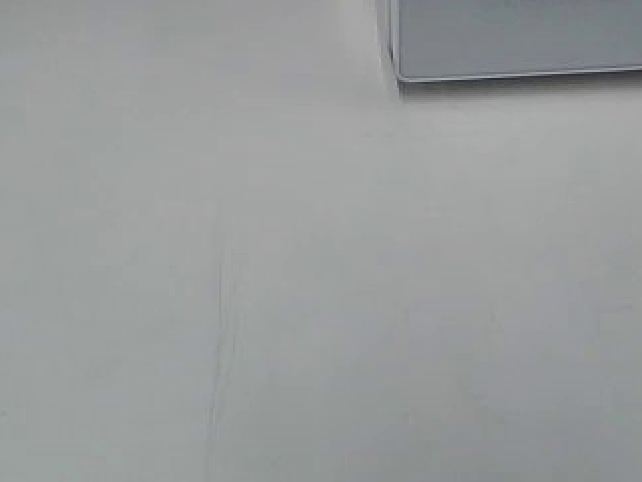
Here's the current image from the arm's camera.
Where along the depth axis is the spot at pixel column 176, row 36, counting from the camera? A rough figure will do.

about 592 millimeters

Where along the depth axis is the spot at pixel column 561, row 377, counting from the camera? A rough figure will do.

about 424 millimeters

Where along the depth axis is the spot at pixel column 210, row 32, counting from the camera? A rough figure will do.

about 593 millimeters

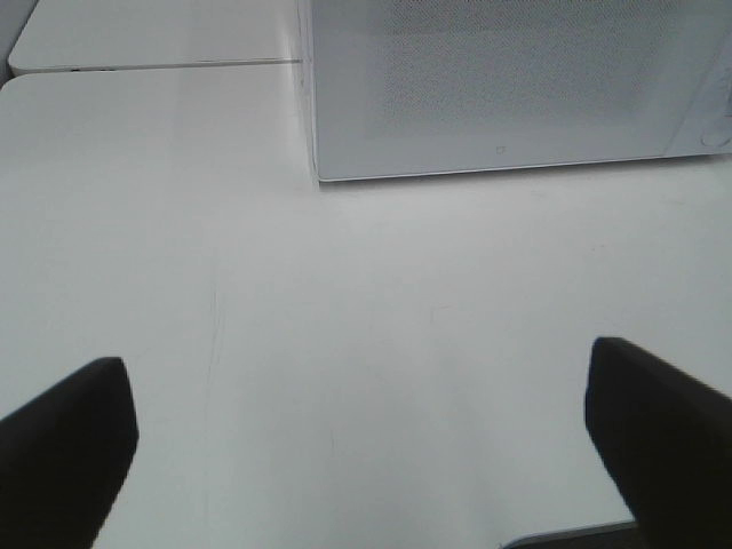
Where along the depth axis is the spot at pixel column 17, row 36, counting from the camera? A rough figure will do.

about 687 millimeters

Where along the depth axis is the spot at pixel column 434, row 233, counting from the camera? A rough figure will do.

about 499 millimeters

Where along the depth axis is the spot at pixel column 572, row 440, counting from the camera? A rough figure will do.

about 382 millimeters

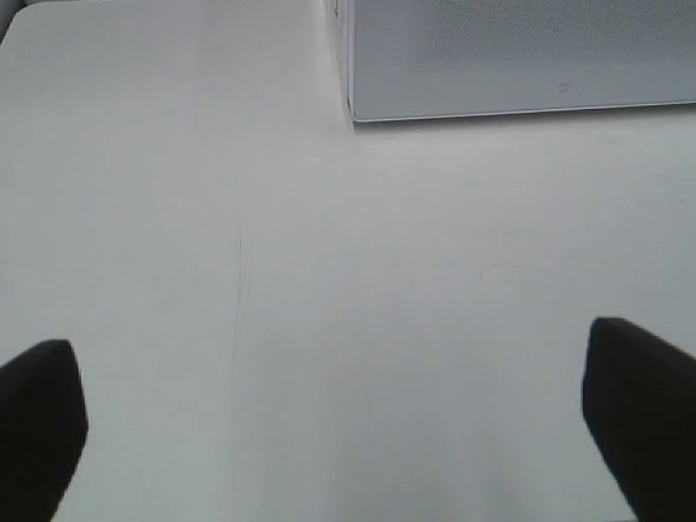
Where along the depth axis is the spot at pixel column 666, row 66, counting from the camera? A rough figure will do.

about 514 millimeters

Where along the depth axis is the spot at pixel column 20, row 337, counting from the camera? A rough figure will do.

about 426 millimeters

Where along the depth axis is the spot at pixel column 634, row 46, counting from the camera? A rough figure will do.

about 495 millimeters

